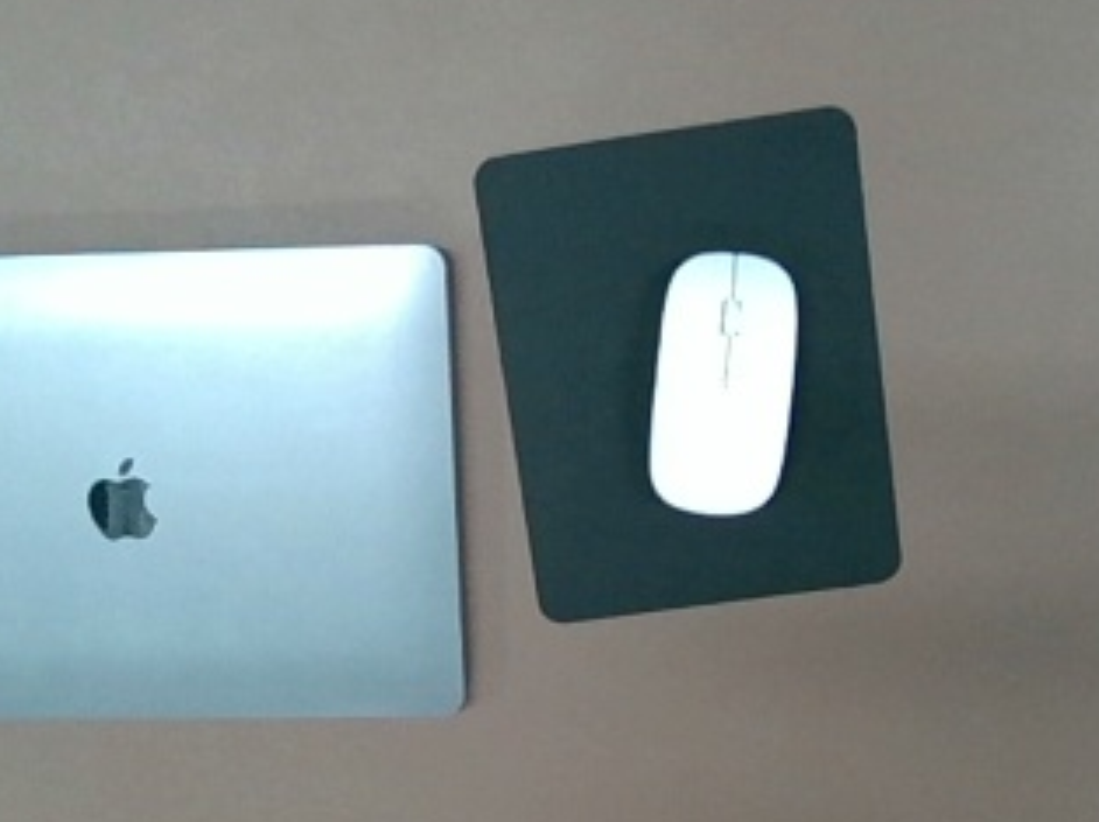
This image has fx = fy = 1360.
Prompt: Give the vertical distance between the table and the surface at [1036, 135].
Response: Approximately 0 mm.

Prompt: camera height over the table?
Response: Approximately 599 mm.

